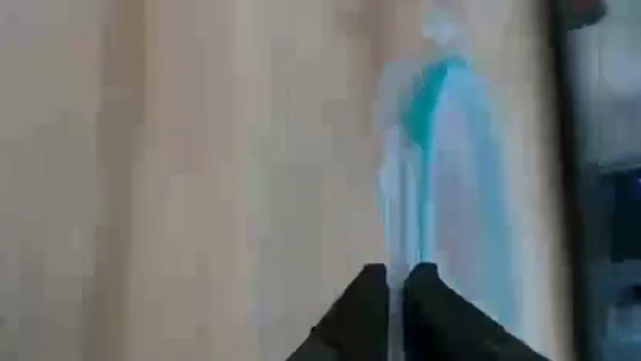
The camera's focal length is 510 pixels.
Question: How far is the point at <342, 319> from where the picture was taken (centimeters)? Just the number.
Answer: 7.7

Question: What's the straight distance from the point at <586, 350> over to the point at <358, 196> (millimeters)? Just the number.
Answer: 251

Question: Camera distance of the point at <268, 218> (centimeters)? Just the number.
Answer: 17.3

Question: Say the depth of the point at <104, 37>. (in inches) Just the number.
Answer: 5.8

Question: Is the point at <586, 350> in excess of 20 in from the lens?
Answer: No.

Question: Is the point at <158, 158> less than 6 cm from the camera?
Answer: No.

